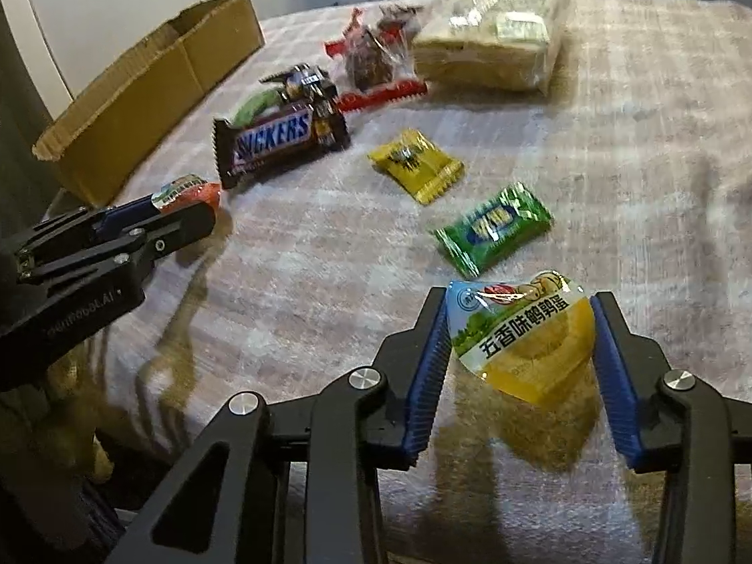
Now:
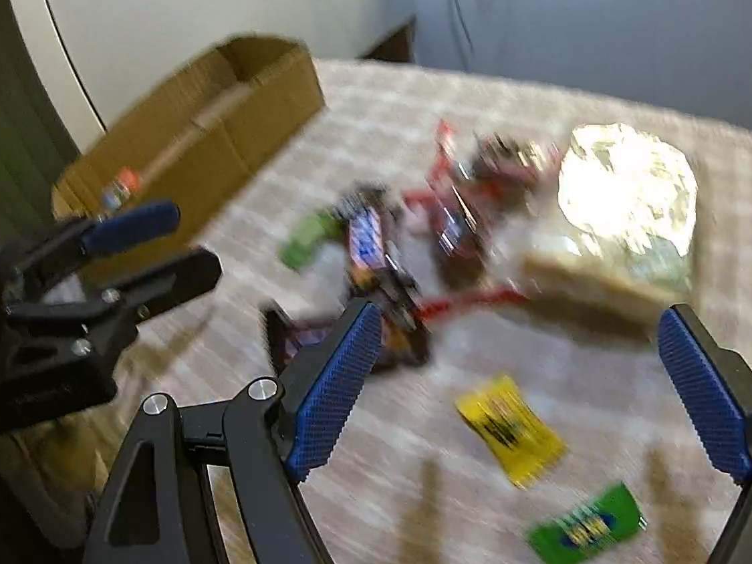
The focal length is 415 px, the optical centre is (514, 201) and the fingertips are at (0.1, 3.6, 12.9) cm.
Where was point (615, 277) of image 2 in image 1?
[485, 41]
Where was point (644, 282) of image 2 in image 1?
[510, 41]
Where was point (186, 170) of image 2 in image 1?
[151, 78]
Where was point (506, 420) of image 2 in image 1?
[408, 150]
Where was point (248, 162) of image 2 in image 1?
[203, 86]
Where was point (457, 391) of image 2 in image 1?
[369, 152]
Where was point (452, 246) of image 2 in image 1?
[362, 60]
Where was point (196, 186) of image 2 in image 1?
[159, 95]
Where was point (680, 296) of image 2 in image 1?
[543, 46]
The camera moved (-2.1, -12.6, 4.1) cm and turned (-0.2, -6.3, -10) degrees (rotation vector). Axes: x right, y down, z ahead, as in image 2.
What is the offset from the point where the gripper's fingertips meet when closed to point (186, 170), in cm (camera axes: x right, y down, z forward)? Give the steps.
Match in image 1: (151, 78)
Lens distortion: too large to triangulate
Depth ≈ 22.3 cm
Right of the camera ≈ -23.0 cm
Down from the camera ≈ -2.2 cm
From the fingertips = (right, down, depth) - fingertips = (-23.0, -2.2, 22.3) - (0.1, 3.6, 12.9) = (-23.1, -5.8, 9.4) cm
Between the fingers? no
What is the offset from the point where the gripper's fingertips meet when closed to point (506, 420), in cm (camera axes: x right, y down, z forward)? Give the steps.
Match in image 1: (408, 150)
Lens distortion: too large to triangulate
Depth ≈ 16.5 cm
Right of the camera ≈ -0.4 cm
Down from the camera ≈ 9.7 cm
From the fingertips = (right, down, depth) - fingertips = (-0.4, 9.7, 16.5) - (0.1, 3.6, 12.9) = (-0.5, 6.1, 3.6) cm
Between the fingers? no
